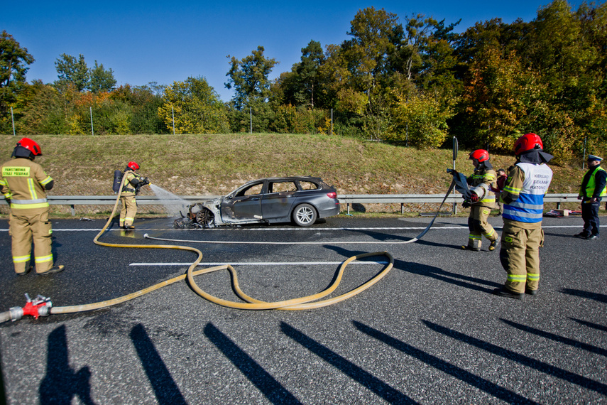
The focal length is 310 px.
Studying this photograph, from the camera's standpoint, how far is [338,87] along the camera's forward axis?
33562 millimetres

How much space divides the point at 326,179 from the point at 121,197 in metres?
9.74

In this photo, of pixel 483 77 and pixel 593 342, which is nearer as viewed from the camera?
pixel 593 342

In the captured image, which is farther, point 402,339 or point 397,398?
point 402,339

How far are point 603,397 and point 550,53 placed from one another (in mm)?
31881

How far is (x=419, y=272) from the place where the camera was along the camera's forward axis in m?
4.85

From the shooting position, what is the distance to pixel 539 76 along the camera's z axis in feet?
75.1

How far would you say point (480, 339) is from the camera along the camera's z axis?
2.95m

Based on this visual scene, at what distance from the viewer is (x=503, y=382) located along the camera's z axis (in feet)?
7.77

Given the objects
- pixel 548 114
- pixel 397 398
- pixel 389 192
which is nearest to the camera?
pixel 397 398

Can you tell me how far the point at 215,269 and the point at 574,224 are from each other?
10.1 metres

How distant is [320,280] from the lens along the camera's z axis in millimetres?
4496

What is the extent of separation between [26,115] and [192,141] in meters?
20.5

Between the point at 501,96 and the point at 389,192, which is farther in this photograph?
the point at 501,96

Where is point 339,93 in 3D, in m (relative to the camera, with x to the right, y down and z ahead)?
(3.73, -11.24, 31.78)

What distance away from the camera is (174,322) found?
331 cm

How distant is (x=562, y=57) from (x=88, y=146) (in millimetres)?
34016

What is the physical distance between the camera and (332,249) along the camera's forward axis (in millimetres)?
6254

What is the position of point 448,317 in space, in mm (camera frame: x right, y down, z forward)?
(1588, 1265, 3381)

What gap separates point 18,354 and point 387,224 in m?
8.29

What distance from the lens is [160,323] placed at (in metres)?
3.29

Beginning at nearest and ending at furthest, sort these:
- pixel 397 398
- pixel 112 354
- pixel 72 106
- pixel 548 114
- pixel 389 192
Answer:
pixel 397 398 < pixel 112 354 < pixel 389 192 < pixel 548 114 < pixel 72 106

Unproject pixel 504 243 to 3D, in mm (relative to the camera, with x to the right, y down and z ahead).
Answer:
(2566, 521, 3938)
